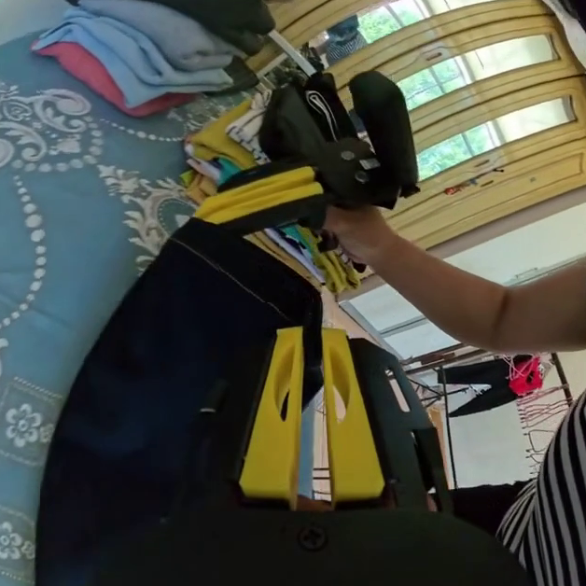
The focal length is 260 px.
Prompt: How much distance separates the camera from pixel x=432, y=246? Report lengths in inches. Reply in plain English.
Response: Around 71.1 inches.

Prompt: How far back is pixel x=222, y=470 relative to pixel x=161, y=558, as seen by the camera? Report lengths in inches. Reply in plain English.
Response: It's 1.0 inches farther away.

Prompt: Checking: how far is pixel x=278, y=528 from my camera right now? Report lengths in inches. Reply in plain English.
Response: It's 1.6 inches away.

Prompt: Judging from the image, how far is pixel x=222, y=470 from pixel x=299, y=116? Report lengths in inches. Reply in plain English.
Response: Straight line: 23.6 inches.

Prompt: From the viewpoint of this shot, is pixel x=279, y=555 under 3 inches away? Yes or no?
Response: Yes

